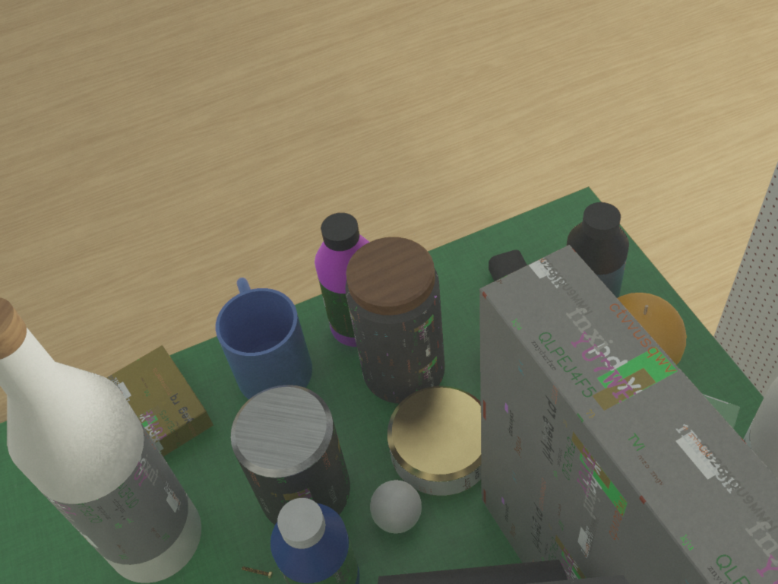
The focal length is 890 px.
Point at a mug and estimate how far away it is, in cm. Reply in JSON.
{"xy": [261, 331], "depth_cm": 79.4}
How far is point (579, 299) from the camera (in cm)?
47.2
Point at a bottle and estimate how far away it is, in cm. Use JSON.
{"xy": [313, 545], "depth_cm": 59.0}
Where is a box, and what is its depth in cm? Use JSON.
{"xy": [162, 400], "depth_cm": 75.5}
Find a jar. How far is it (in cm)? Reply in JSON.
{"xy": [396, 317], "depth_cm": 66.0}
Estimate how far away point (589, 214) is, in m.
0.725
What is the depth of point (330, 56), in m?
2.036
